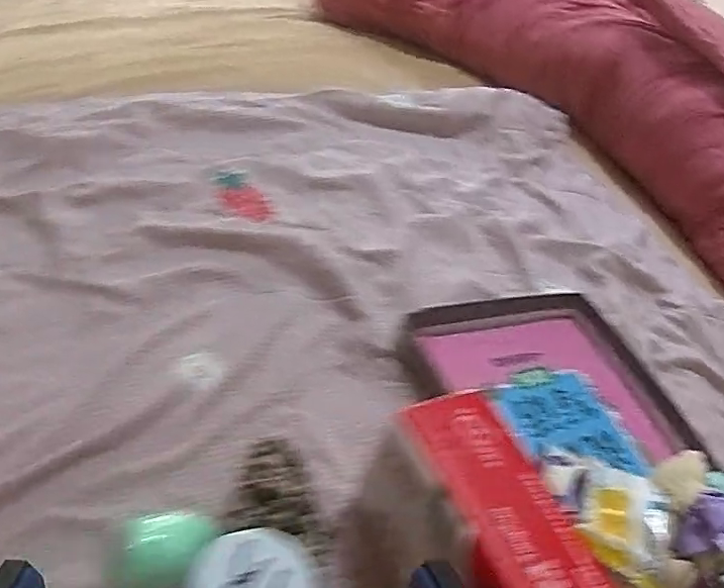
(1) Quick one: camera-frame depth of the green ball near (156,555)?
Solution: 0.279 metres from the camera.
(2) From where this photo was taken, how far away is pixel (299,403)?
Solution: Around 0.427 metres.
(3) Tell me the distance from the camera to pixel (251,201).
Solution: Its depth is about 0.600 metres.
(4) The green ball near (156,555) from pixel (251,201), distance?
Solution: roughly 0.390 metres
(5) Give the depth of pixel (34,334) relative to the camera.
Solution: Maybe 0.410 metres.
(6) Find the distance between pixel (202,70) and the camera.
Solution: Close to 0.852 metres.
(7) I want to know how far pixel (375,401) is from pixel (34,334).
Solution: That's roughly 0.257 metres.
